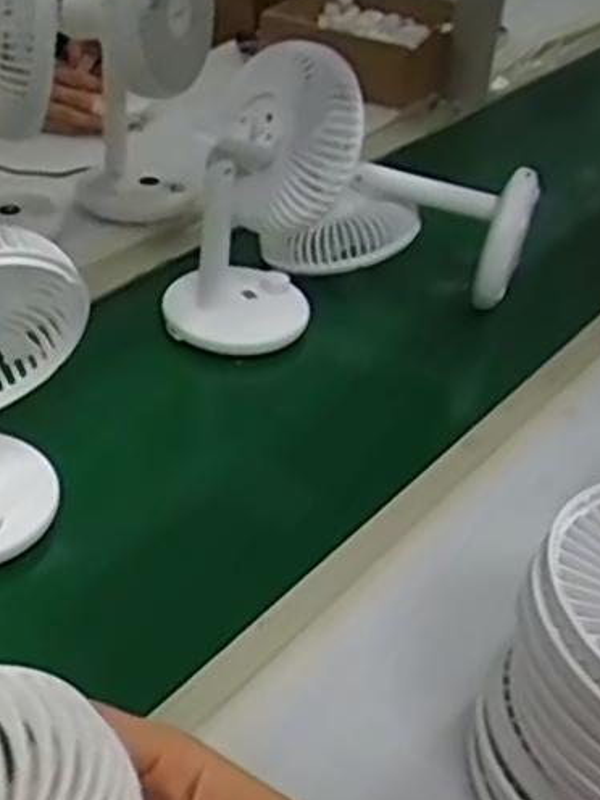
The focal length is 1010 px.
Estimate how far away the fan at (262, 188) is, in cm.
72.5
